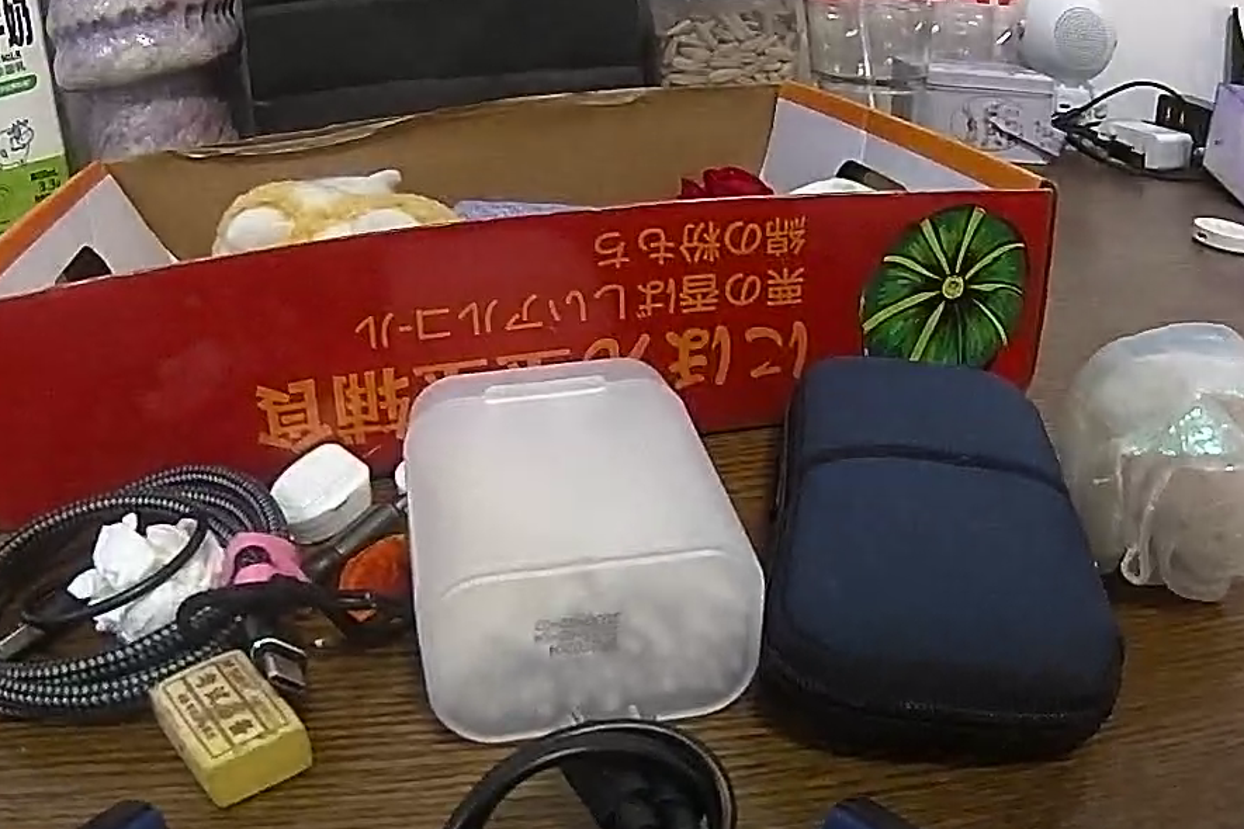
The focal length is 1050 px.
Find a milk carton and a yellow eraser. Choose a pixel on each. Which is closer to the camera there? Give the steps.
Milk carton: at (0, 76), depth ~ 62.5 cm
Yellow eraser: at (232, 729), depth ~ 19.3 cm
Depths: 19.3 < 62.5
Closer to the camera: yellow eraser
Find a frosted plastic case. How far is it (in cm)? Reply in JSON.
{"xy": [577, 547], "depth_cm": 18.8}
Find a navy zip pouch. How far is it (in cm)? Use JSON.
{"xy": [928, 554], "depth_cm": 19.6}
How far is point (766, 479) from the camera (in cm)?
27.7
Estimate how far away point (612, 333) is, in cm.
27.7
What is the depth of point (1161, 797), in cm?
16.7
